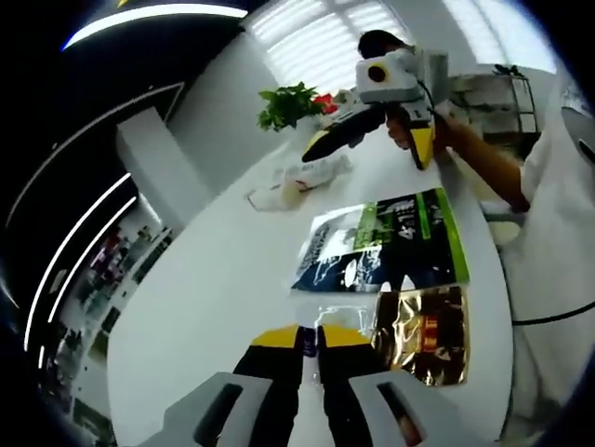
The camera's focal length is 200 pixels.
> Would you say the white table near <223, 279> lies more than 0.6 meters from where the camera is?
no
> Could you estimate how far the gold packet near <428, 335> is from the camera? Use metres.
0.090 meters
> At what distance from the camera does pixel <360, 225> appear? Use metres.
0.203 meters
